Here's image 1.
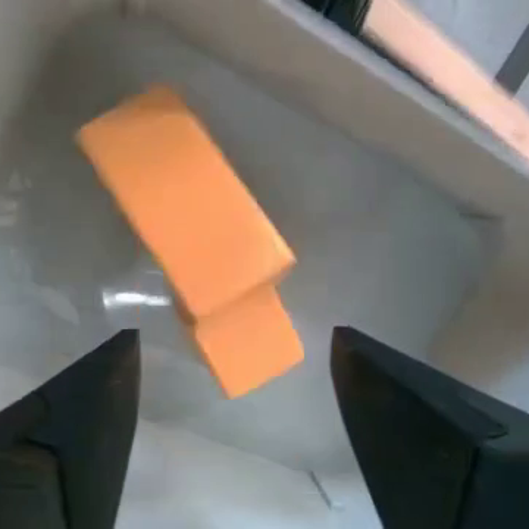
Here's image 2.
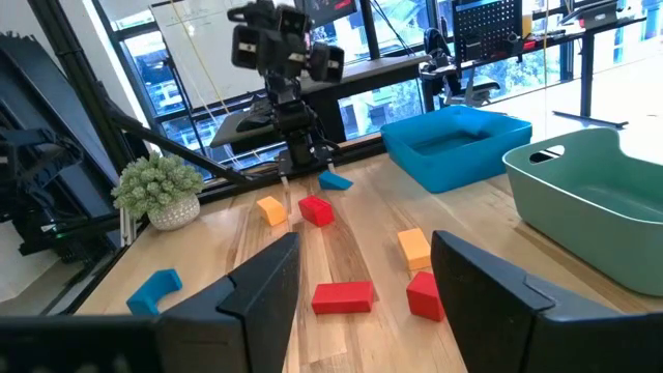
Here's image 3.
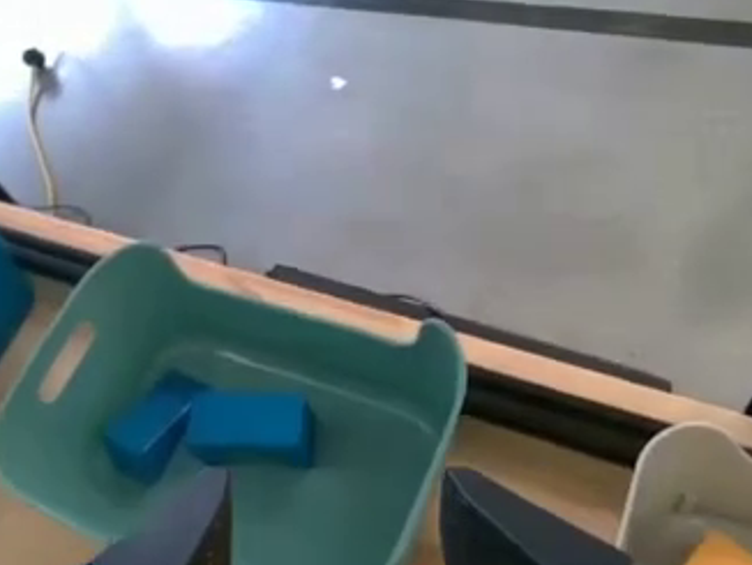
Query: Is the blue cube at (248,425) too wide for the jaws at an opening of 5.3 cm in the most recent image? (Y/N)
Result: N
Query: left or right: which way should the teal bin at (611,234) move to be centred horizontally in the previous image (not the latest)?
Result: left
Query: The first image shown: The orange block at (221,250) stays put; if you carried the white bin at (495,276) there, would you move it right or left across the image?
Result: left
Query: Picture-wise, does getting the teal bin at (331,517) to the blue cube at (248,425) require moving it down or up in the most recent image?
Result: up
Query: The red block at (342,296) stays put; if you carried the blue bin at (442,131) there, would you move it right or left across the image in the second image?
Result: left
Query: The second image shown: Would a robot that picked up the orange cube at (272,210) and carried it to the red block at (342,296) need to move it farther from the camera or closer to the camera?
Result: closer
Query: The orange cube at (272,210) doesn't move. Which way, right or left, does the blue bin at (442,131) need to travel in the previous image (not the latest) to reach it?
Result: left
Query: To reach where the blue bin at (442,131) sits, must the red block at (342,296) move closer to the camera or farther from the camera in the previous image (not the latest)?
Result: farther
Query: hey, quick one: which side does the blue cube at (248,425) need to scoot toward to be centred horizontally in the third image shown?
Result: right
